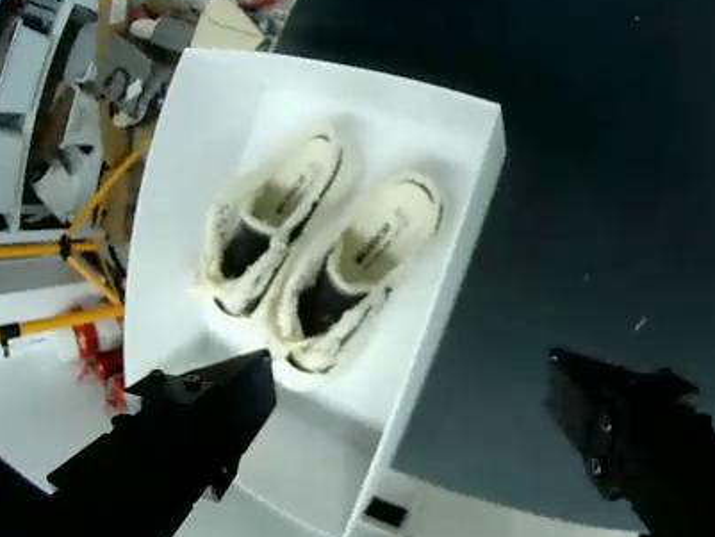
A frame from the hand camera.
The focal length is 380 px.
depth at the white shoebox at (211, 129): 14.2 inches
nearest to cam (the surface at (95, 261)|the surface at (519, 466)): the surface at (519, 466)
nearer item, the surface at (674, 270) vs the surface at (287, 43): the surface at (674, 270)
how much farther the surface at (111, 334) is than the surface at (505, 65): 50.8 inches
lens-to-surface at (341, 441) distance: 16.4 inches
